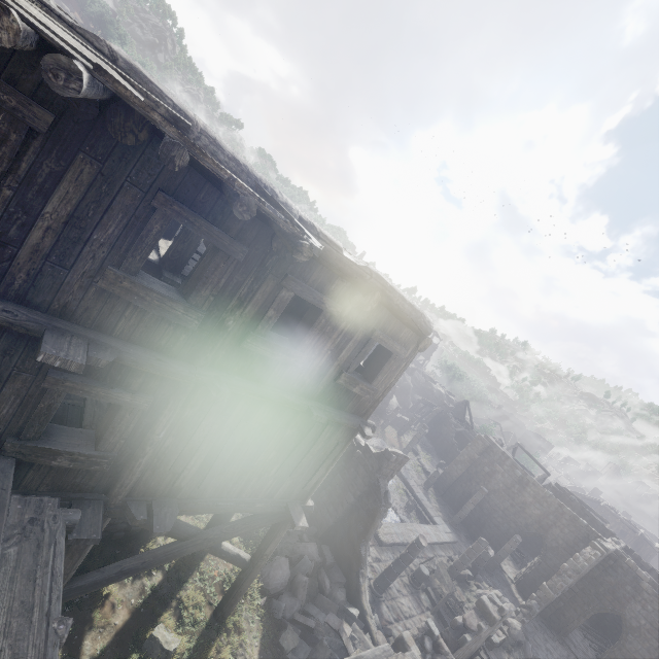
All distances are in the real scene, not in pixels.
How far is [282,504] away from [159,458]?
3715 mm

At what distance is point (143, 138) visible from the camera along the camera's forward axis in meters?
3.65

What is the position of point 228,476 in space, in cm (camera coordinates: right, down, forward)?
(-208, 301, 677)

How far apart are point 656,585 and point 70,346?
32419 millimetres

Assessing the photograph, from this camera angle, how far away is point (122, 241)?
4.04 metres

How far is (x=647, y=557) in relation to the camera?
4381 cm

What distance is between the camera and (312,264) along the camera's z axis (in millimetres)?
5488

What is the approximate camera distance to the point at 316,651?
9.92 metres

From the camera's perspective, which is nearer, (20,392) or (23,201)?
(23,201)

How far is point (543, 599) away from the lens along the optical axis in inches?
758

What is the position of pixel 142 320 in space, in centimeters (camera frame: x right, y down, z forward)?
(-261, -12, 459)

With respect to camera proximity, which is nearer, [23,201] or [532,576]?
[23,201]

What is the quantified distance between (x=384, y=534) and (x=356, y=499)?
657 cm

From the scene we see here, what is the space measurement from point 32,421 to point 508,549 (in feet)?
94.0

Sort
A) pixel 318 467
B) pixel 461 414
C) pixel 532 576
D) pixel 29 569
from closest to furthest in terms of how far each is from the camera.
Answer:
1. pixel 29 569
2. pixel 318 467
3. pixel 532 576
4. pixel 461 414

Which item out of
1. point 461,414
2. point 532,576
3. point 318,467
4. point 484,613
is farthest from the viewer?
point 461,414

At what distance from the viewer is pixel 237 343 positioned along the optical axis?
216 inches

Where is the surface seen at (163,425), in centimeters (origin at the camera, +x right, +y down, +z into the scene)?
(-273, 158, 541)

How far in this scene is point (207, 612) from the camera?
9156 mm

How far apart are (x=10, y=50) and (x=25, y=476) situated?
5.18 meters

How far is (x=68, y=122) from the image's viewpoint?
11.0ft

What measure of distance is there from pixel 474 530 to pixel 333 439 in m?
26.9

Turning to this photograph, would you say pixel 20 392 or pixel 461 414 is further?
pixel 461 414
